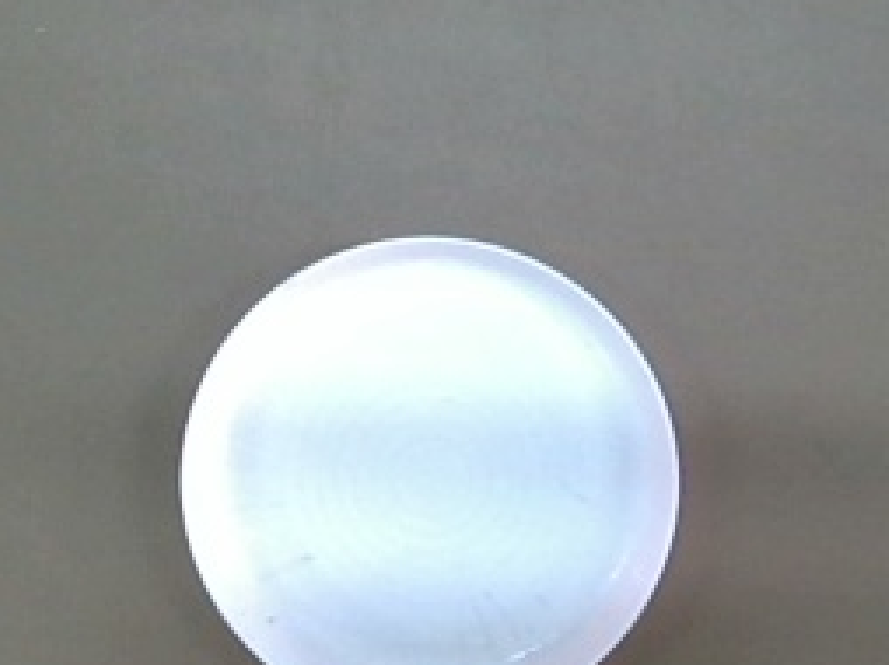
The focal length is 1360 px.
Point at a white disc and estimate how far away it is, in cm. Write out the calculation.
Pixel: (425, 453)
Edge pixels: (183, 481), (677, 481)
Size in pixels = 677 - 183 = 494 px
Physical size ~ 18.4 cm
Depth = focal length * physical size / size in pixels = 1360 * 18.4 / 494 = 50.7 cm
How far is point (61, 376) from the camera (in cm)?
52.0
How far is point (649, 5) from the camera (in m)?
0.500
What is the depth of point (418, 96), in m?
0.505
